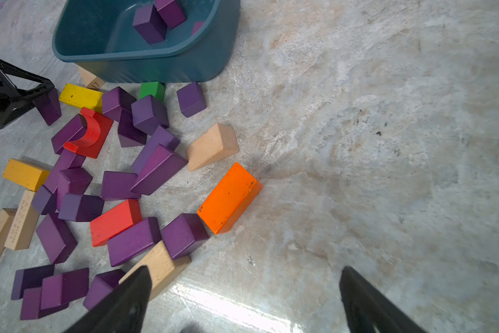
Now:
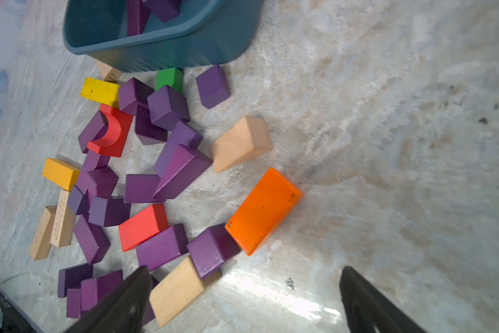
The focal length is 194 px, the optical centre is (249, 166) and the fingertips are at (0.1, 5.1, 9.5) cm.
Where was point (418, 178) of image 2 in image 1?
[341, 172]
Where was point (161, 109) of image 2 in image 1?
[144, 114]
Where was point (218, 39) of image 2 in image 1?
[198, 62]
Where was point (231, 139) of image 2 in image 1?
[205, 141]
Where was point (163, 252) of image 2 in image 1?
[136, 243]
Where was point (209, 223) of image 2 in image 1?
[181, 215]
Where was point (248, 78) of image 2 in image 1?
[221, 95]
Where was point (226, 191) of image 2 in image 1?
[199, 186]
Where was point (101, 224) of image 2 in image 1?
[72, 219]
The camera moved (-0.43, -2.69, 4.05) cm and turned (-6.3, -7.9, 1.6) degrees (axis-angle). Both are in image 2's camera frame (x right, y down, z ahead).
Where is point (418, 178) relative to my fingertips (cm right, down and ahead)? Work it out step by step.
Same point in image 1: (341, 172)
Lens distortion: small
With the camera's turn undone = (341, 172) rotated by (6.3, 7.9, -1.6) degrees = (377, 147)
Shift in x = 377 - 418 = -41 px
Pixels from centre = 377 - 249 = 128 px
Depth = (focal length * move right - pixels from centre * move ahead) / shift = (194 * (-0.43) - 128 * 4.05) / (-41) = (-83.42 - 518.4) / (-41) = -601.82 / (-41) = 14.7 cm
Right of the camera = (x - centre x) * depth / focal length = (418 - 249) * 14.7 / 194 = 12.8 cm
Down from the camera = (y - centre y) * depth / focal length = (178 - 166) * 14.7 / 194 = 0.9 cm
From the fingertips = (right, down, depth) - fingertips = (12.8, 0.9, 14.7) - (0.1, 5.1, 9.5) = (12.7, -4.2, 5.2) cm
Between the fingers? no
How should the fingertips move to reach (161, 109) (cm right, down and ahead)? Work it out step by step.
Same point in image 1: (144, 114)
Lens distortion: small
With the camera's turn undone = (144, 114) rotated by (6.3, 7.9, -1.6) degrees = (172, 97)
Shift in y = 97 - 109 = -12 px
Pixels from centre = 97 - 166 = -69 px
Depth = (focal length * move down - pixels from centre * move ahead) / shift = (194 * (-2.69) - (-69) * 4.05) / (-12) = (-521.86 - (-279.45)) / (-12) = -242.41 / (-12) = 20.2 cm
Right of the camera ≈ -9.1 cm
Down from the camera ≈ -5.5 cm
From the fingertips = (right, down, depth) - fingertips = (-9.1, -5.5, 20.2) - (0.1, 5.1, 9.5) = (-9.2, -10.6, 10.7) cm
Between the fingers? no
